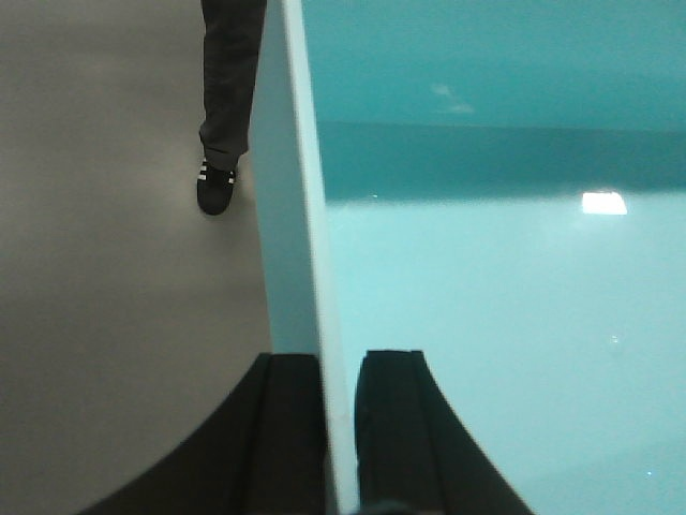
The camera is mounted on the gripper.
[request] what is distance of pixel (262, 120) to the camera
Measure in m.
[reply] 0.213 meters.
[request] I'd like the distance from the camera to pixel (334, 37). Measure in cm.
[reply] 22.9 centimeters.
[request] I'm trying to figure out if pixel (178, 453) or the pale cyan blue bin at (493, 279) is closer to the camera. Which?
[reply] Pixel (178, 453).
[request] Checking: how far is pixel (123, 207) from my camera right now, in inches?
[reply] 53.1 inches.
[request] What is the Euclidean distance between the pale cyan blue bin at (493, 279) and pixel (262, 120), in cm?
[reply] 11.6 centimeters.
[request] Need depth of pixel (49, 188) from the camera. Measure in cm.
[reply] 132.4 centimeters.
